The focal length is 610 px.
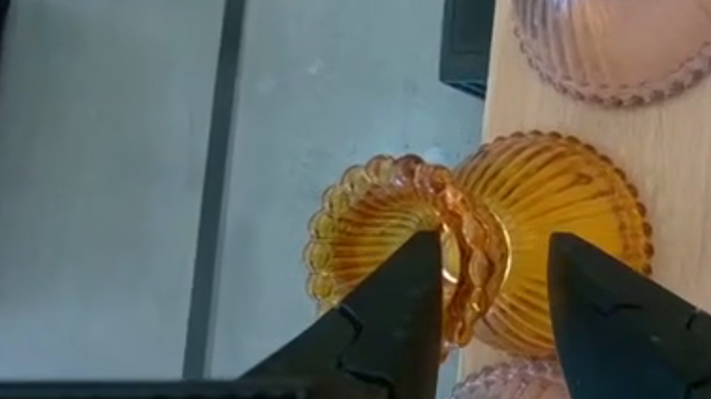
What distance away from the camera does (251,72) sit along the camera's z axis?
160.9 centimetres

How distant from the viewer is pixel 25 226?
2.095 metres

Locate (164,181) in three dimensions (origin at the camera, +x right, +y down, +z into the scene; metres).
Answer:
(-0.517, -0.054, 1.768)

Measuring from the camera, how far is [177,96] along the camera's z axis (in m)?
1.753

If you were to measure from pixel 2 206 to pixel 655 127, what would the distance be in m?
2.336

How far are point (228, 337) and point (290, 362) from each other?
63.72 inches

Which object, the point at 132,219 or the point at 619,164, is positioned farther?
the point at 132,219

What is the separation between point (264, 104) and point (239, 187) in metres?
0.221

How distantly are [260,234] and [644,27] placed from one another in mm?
1467

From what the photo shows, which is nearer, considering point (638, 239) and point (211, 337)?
point (638, 239)

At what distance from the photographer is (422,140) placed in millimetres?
1326

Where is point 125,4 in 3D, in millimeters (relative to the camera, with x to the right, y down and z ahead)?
(-682, -586, 1887)

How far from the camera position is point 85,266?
6.338 feet

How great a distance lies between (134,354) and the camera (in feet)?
5.922

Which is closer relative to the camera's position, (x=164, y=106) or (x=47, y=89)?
(x=164, y=106)

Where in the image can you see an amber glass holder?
(482, 230)

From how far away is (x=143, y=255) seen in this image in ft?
5.902

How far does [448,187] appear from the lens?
11.5 centimetres
